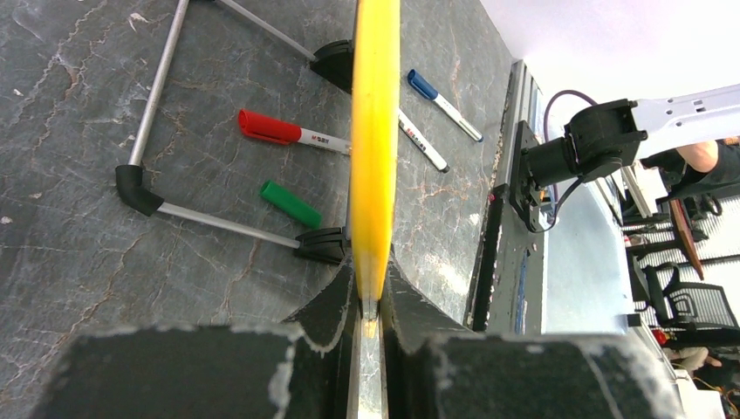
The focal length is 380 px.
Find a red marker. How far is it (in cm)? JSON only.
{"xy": [260, 127], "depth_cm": 23.3}
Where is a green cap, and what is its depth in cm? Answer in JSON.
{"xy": [273, 192], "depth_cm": 22.8}
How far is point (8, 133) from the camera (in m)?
0.151
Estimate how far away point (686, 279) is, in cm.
367.1
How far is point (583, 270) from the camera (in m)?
0.663
